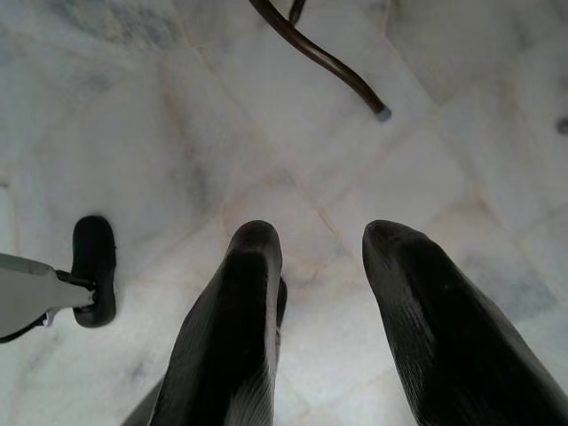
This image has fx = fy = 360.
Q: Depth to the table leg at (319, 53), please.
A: 0.536m
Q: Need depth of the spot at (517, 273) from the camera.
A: 0.652m
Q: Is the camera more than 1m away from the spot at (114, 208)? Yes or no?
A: no
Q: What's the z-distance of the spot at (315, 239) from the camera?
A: 0.650m
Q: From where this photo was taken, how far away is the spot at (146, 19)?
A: 0.661m
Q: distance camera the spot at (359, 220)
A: 0.651m
